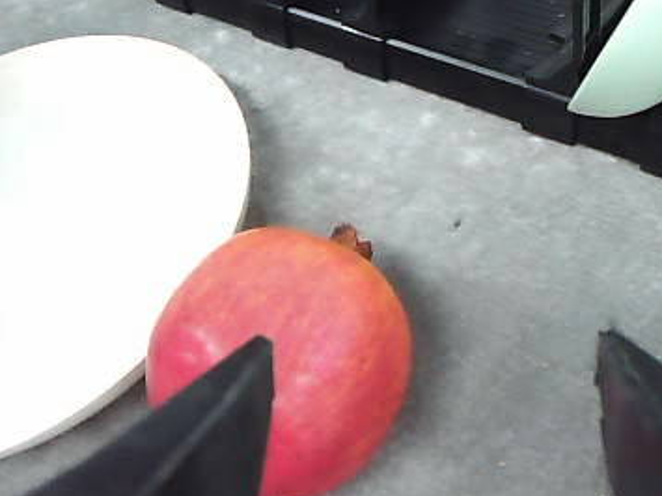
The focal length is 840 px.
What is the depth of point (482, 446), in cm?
26.8
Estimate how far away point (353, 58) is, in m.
0.380
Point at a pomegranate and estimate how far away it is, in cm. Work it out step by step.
Pixel: (293, 288)
Edge pixels: (197, 269), (385, 431)
Size in the image = √((385 - 197)² + (431 - 269)²) = 248 px
Actual size ≈ 7.2 cm
Distance = focal length · actual size / size in the image = 840 · 7.2 / 248 = 24.4 cm
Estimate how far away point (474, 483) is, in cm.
26.1
